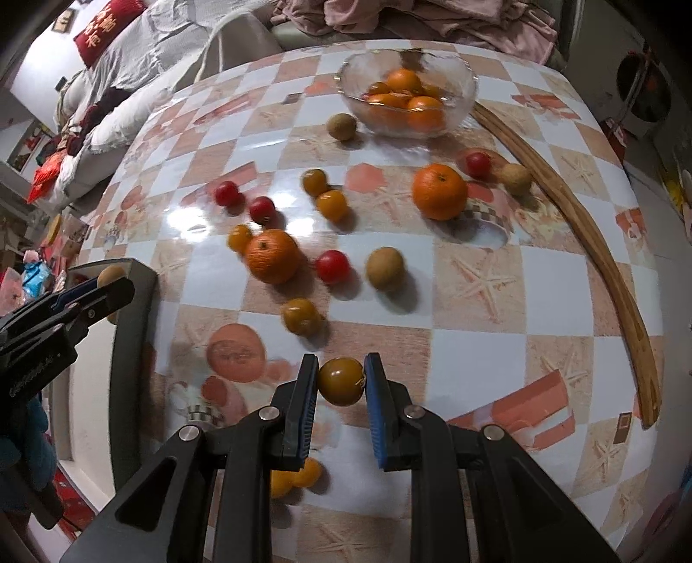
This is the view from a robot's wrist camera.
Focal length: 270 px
If this image were rotated 180 degrees, on which side of the orange at (438,188) would the red tomato at (332,266) be, left or right?
Answer:
Right.
In the camera image, which one lacks the other on its left side: the orange at (438,188) or the red tomato at (332,266)?
Answer:
The red tomato.
Assuming the red tomato at (332,266) and the round brown fruit at (340,378) were identical in real size, which would cover more pixels, the round brown fruit at (340,378) or the red tomato at (332,266)?
Answer:
The round brown fruit.
Suppose a lens blur is added that grows stronger with distance from the camera. Which of the red tomato at (332,266) or the round brown fruit at (340,378) would be more blurred?
Answer:
The red tomato.
